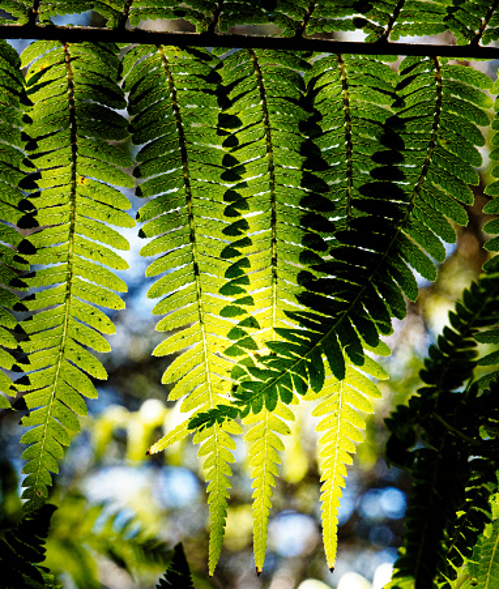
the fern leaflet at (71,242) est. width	2.7 centimeters
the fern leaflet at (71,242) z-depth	16.6 centimeters
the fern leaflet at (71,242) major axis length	12.5 centimeters
